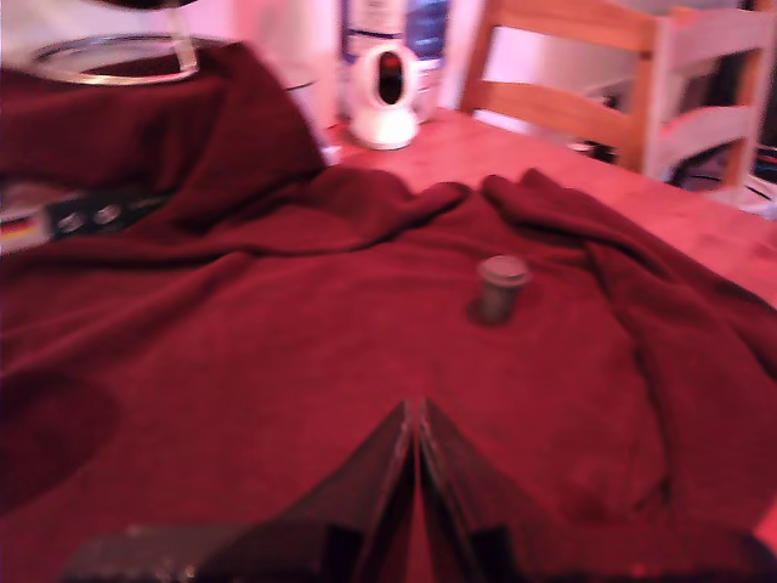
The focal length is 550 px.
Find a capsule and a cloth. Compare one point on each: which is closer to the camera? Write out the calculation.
Capsule: pixel (498, 288), depth ≈ 39.6 cm
Cloth: pixel (242, 364), depth ≈ 35.9 cm
Compare the depths: 35.9 < 39.6
Answer: cloth
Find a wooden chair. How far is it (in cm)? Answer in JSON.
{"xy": [559, 105], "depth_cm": 85.9}
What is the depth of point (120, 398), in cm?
32.9
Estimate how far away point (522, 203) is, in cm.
52.1
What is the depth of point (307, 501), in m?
0.084
